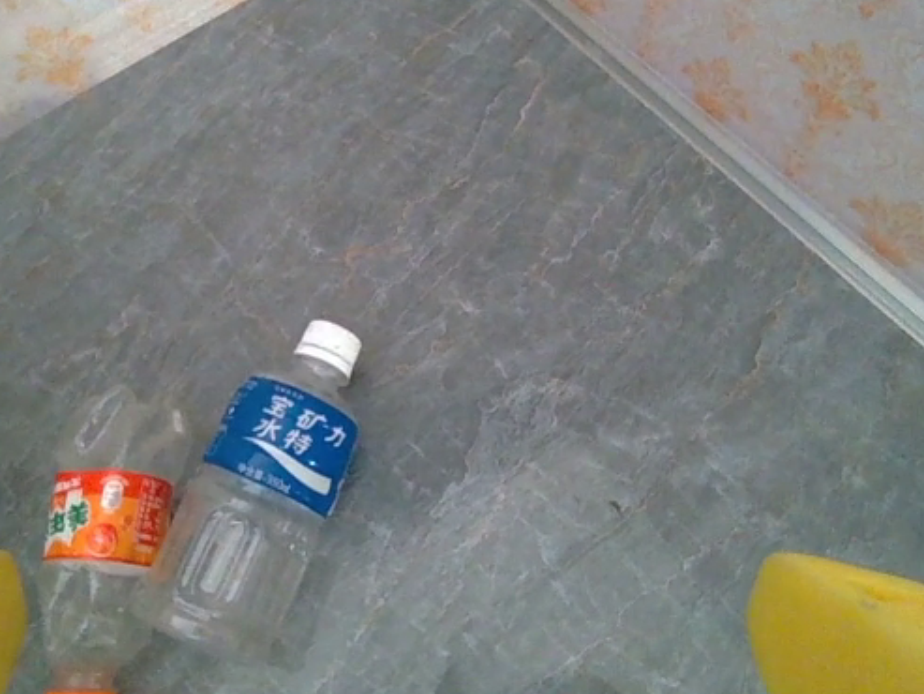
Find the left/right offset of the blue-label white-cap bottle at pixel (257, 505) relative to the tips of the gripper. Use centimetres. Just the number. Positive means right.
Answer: -5.7
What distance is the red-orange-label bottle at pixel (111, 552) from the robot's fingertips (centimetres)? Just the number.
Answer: 27.8
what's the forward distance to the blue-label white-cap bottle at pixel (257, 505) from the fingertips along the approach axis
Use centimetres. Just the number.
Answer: 18.7
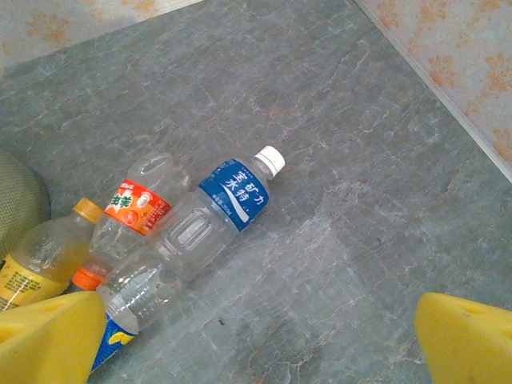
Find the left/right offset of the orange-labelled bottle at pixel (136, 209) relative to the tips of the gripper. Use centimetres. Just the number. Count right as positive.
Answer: -12.1
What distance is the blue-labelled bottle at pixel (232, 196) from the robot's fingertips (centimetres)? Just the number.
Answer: 21.2
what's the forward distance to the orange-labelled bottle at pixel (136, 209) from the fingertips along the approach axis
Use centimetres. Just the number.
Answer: 19.9
